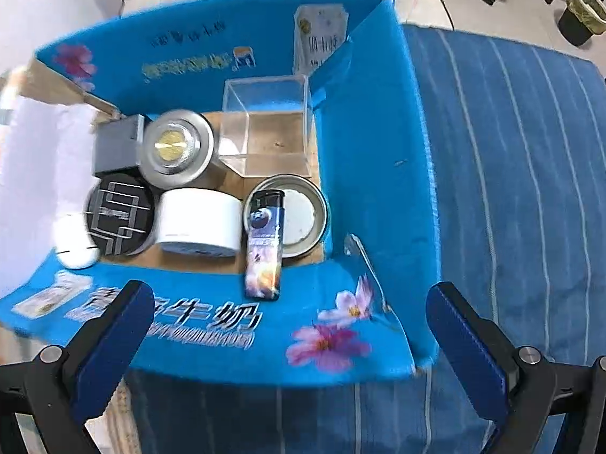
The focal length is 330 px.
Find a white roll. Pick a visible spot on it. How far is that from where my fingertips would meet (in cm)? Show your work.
Where the fingertips would meet: pixel (294, 278), depth ≈ 12.9 cm
White roll: pixel (197, 222), depth ≈ 23.2 cm
Forward = object depth - fingertip depth = 23.2 - 12.9 = 10.3 cm
Right of the fingertips ≈ -6.9 cm
Down from the fingertips ≈ -1.1 cm
Distance = sqrt(forward^2 + right^2 + down^2) = sqrt(10.3^2 + (-6.9)^2 + (-1.1)^2) = 12.4 cm
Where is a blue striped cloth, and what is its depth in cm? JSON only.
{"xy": [515, 173], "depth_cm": 27.5}
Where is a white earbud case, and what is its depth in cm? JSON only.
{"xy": [75, 240], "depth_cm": 27.5}
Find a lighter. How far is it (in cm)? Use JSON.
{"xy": [264, 249], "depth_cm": 24.2}
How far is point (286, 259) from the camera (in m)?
0.27
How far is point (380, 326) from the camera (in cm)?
18.6
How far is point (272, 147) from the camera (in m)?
0.30
